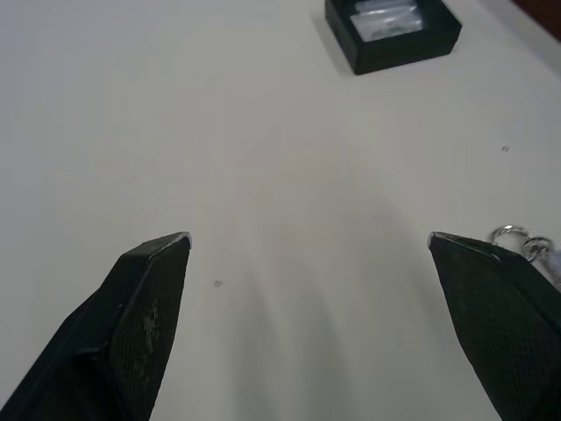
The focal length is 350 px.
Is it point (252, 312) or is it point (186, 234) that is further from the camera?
point (252, 312)

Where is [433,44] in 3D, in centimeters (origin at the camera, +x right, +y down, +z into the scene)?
(9.7, -10.4, 21.6)

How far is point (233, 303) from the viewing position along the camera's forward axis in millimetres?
158

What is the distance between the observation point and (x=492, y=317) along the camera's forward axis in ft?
0.233

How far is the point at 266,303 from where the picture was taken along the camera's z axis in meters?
0.158

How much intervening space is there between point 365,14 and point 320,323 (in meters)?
0.214

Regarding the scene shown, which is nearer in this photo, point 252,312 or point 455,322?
point 455,322

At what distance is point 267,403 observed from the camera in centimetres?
13.7

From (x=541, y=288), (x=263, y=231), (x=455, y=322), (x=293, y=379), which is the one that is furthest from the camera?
(x=263, y=231)

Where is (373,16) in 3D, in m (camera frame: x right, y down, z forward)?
(0.067, -0.136, 0.243)

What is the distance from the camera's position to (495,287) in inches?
2.76

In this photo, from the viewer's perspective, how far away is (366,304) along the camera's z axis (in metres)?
0.150

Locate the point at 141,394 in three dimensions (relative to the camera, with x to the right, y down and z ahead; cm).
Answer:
(-2.6, 3.5, 6.5)

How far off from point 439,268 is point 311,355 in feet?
0.242

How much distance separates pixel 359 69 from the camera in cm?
22.1

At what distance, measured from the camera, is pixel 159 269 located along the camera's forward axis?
75 millimetres

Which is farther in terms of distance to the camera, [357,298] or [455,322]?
[357,298]

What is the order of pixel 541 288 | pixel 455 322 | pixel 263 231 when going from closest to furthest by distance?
pixel 541 288 → pixel 455 322 → pixel 263 231

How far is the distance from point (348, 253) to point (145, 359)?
0.114m

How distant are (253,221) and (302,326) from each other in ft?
0.190

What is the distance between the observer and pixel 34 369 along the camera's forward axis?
2.13 inches

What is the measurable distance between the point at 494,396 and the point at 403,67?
0.680 ft
